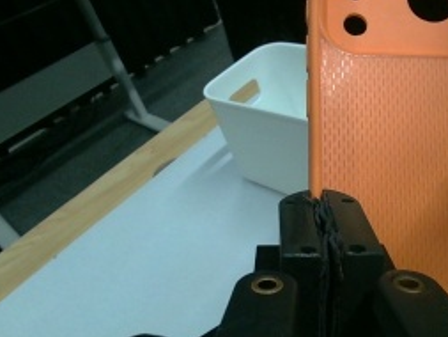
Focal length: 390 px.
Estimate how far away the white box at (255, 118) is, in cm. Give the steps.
True size ≈ 11.9 cm
Edge pixels: (254, 50), (257, 182)
Size in pixels = √((257 − 254)² + (182 − 50)²) = 132 px
Distance = focal length × true size ÷ size in pixels = 390 × 11.9 ÷ 132 = 35.2 cm
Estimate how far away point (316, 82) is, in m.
0.100
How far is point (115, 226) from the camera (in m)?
0.368
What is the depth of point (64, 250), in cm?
35.7
